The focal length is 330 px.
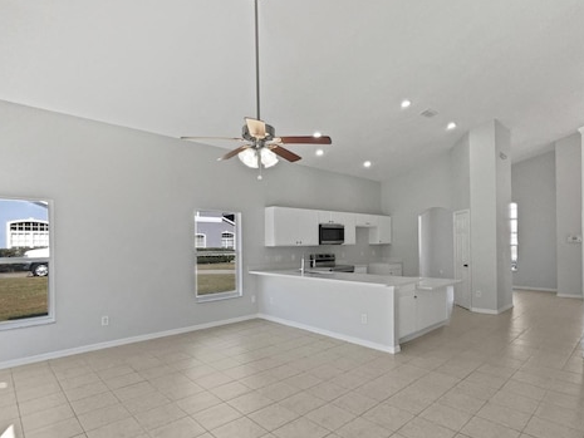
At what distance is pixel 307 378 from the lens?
3.19 metres

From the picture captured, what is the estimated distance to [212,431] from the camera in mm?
2305

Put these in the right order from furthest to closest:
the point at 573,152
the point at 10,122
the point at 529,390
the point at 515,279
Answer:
the point at 515,279, the point at 573,152, the point at 10,122, the point at 529,390

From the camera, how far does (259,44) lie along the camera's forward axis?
132 inches

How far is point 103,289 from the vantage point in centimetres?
440

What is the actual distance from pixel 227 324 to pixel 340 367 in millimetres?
2609

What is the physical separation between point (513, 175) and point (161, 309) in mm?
9652

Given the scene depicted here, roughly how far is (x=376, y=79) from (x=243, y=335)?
13.1 ft

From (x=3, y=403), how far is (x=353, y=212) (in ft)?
21.2

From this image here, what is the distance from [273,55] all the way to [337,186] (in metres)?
4.26

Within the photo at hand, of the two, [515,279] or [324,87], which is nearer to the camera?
[324,87]

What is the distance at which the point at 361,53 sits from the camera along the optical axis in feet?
12.0

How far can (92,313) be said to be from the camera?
4.29 metres

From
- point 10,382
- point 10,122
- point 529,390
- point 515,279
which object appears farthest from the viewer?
point 515,279

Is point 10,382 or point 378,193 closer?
point 10,382

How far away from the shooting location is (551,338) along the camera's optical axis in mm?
4259

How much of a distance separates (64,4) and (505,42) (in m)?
4.24

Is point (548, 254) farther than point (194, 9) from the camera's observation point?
Yes

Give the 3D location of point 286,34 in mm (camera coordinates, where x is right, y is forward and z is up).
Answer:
(-31, 3238, 1708)

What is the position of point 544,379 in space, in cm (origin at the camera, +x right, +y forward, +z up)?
(250, 295, -159)

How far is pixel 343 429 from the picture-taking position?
2.24 meters

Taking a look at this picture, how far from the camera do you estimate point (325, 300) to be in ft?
15.5

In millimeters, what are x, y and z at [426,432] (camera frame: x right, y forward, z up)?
(969, 2161, -1538)
